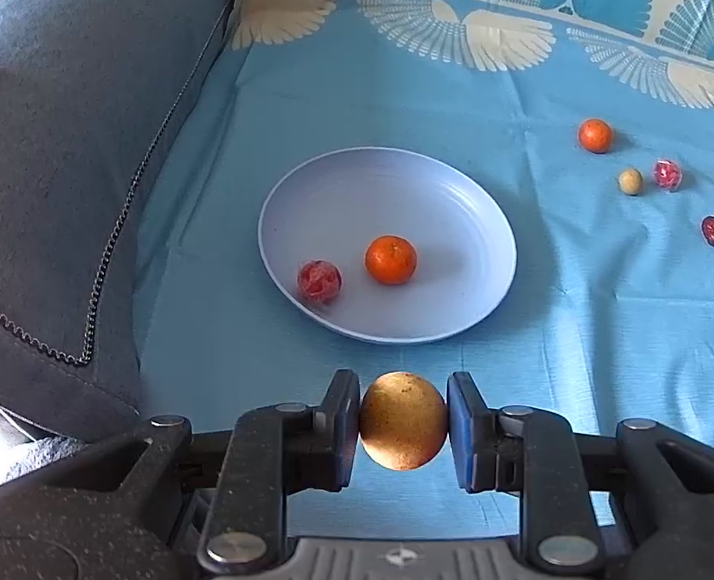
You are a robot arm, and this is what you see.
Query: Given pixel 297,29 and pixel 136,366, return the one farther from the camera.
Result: pixel 297,29
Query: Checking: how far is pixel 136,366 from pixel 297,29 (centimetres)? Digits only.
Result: 48.7
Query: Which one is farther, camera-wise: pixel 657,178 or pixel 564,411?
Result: pixel 657,178
